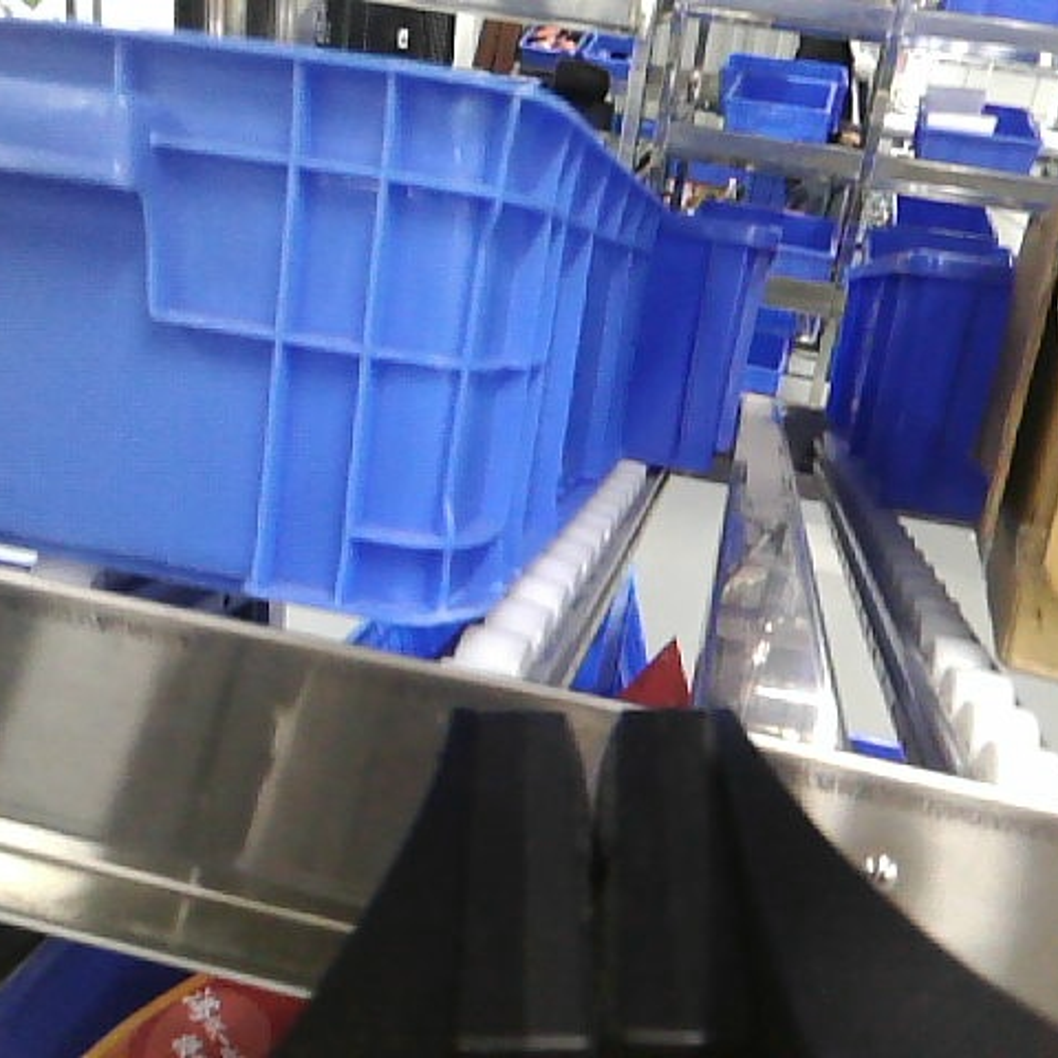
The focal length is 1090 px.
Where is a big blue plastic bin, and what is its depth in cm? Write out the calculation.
Pixel: (929, 309)
Opposite edges: (898, 508), (931, 250)
Apparent span = √((931 - 898)² + (508 - 250)²) = 260 px
Actual span ≈ 17.4 cm
Depth = focal length × actual span / apparent span = 1090 × 17.4 / 260 = 72.9 cm
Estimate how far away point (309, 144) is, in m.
0.306
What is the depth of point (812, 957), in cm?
7.4
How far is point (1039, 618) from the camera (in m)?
0.422
